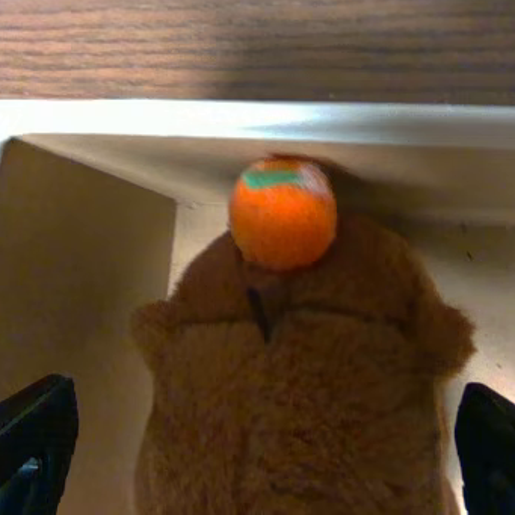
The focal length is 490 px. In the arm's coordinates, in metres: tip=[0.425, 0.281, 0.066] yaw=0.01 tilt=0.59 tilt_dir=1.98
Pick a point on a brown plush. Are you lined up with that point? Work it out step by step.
Brown plush: pixel (296, 426)
Going straight down, the gripper lands at: (258, 421)
Gap right in the image ≈ 0.009 m
Gap up in the image ≈ 0.001 m
Image right, in the arm's axes = (cos(yaw), sin(yaw)) = (cos(0.01), sin(0.01)) = (1.000, 0.010)
Image up, in the arm's axes = (-sin(yaw), cos(yaw)) = (-0.010, 1.000)
Move = gap right · image right + gap up · image up = 0.009 · (1.000, 0.010) + 0.001 · (-0.010, 1.000) = (0.009, 0.001) m
Goal = tip + move = (0.425, 0.281) + (0.009, 0.001) = (0.434, 0.282) m
Length of the move = √(0.009² + 0.001²) = 0.009 m
Lined up (within 0.02 m)? 0.009 < 0.02, so yes
